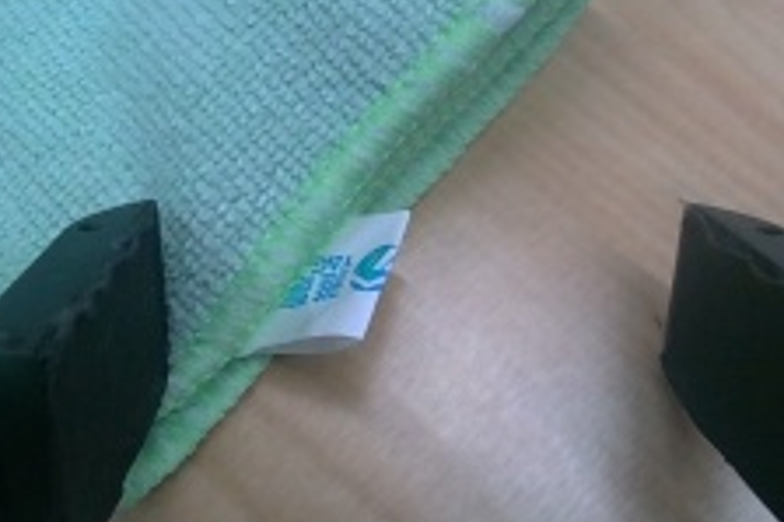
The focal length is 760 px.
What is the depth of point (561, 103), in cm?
12.4
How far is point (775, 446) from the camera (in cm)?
7.2
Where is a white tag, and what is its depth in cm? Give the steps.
Location: (341, 285)
Endpoints: (292, 353), (408, 213)
Size in pixels = sqrt((408 - 292)^2 + (353 - 213)^2) = 182 px
Actual size ≈ 2.5 cm
Depth = focal length * actual size / size in pixels = 760 * 2.5 / 182 = 10.4 cm
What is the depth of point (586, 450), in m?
0.101
